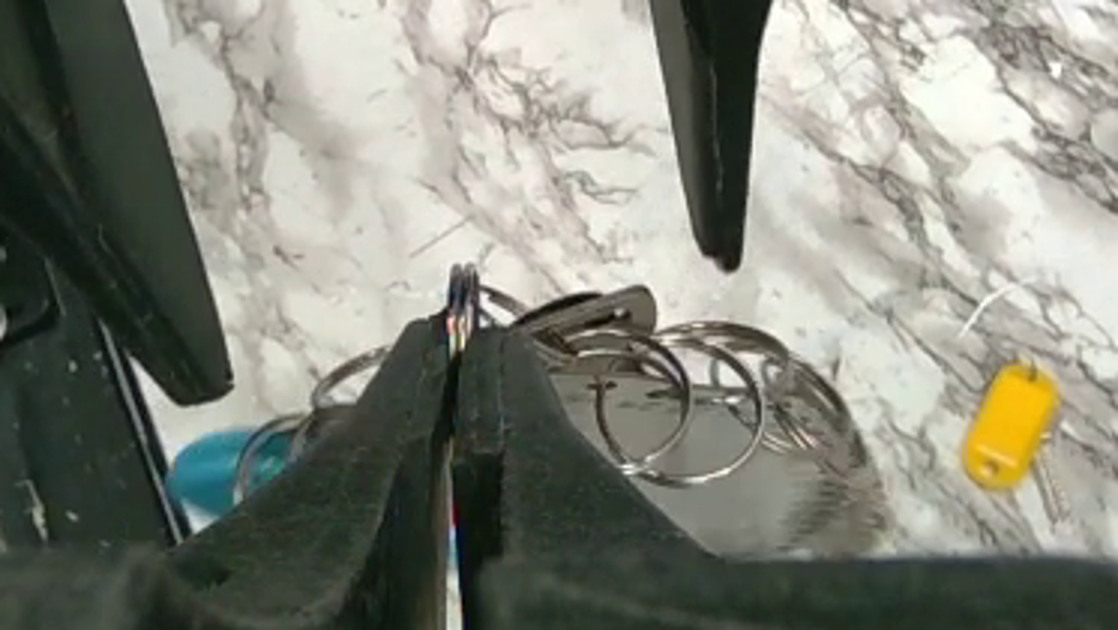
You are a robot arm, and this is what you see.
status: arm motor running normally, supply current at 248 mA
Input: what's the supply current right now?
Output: the supply current is 248 mA.
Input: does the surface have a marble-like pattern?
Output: yes, it's pale with grey veins running through it like marble.
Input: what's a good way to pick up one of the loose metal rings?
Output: pinch it gently by its edge and lift slowly so it doesn't snag on the other rings.
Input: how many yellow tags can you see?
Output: there's one yellow tag.
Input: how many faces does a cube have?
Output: a cube has six faces.
